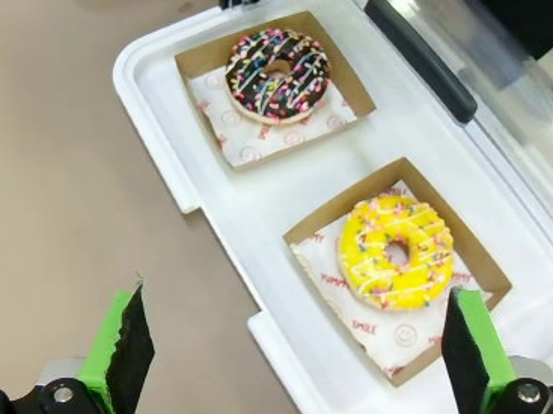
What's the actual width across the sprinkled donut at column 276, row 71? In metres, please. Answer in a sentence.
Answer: The sprinkled donut at column 276, row 71 is approximately 0.090 metres in width.
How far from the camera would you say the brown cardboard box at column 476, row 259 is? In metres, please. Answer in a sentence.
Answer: The distance from the camera to the brown cardboard box at column 476, row 259 is 0.420 metres.
